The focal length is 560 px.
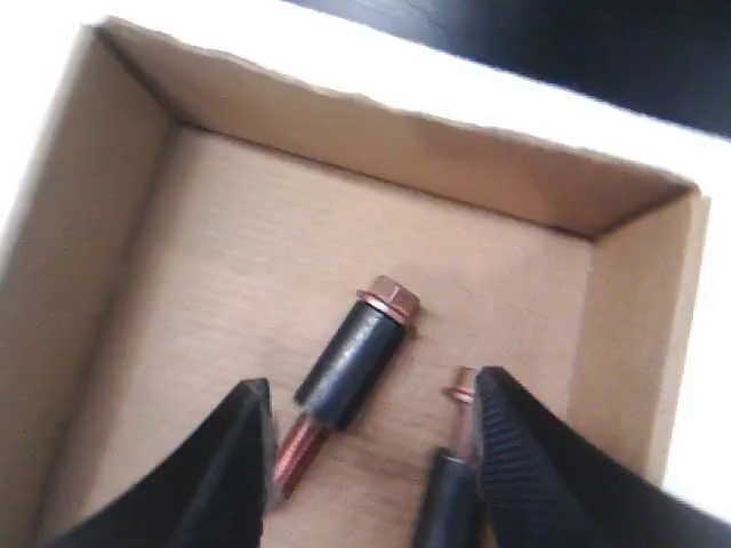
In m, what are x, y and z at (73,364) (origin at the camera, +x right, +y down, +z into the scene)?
(-0.081, 0.031, 0.155)

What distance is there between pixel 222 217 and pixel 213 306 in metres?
0.027

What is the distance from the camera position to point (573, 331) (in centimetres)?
16.9

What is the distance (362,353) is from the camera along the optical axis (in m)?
0.148

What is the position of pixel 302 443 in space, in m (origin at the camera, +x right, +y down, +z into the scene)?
(-0.018, 0.052, 0.150)

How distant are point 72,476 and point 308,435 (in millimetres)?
67

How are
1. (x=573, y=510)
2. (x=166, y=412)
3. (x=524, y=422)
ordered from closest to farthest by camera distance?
(x=573, y=510), (x=524, y=422), (x=166, y=412)

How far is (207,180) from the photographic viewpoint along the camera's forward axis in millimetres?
172

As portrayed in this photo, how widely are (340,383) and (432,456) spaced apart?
37mm

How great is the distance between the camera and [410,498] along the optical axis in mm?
158

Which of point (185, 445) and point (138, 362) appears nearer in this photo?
point (185, 445)

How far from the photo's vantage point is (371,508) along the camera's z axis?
15.7 centimetres

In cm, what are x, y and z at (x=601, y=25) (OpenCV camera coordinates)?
(7.7, -7.5, 18.9)

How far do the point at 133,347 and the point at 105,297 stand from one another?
0.054 ft

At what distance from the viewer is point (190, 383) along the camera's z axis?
16.1 cm

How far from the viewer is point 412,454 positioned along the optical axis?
16.0cm

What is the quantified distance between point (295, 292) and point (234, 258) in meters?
0.021

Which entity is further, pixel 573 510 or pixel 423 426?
pixel 423 426

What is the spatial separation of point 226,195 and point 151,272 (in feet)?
0.103

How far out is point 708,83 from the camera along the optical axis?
0.186 metres

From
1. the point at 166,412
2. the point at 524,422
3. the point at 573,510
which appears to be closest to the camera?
the point at 573,510

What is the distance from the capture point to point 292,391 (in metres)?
0.162

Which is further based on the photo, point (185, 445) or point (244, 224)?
point (244, 224)
